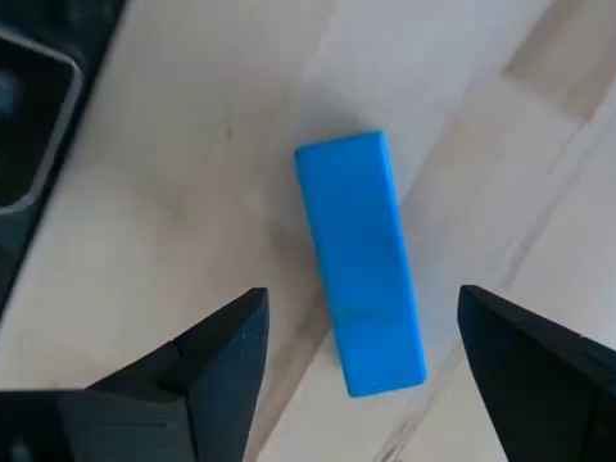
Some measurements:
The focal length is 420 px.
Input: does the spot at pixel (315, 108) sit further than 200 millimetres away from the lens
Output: no
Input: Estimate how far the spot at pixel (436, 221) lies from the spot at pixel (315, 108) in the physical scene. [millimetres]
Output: The distance is about 50 millimetres.
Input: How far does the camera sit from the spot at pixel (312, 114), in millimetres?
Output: It's 121 millimetres away.
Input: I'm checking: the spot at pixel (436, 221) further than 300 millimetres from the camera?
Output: no
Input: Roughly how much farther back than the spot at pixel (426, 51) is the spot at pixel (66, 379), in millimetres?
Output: 23 millimetres farther.
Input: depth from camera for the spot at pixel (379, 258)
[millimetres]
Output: It's roughly 115 millimetres from the lens.
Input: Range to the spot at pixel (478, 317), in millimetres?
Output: Somewhere near 92 millimetres.
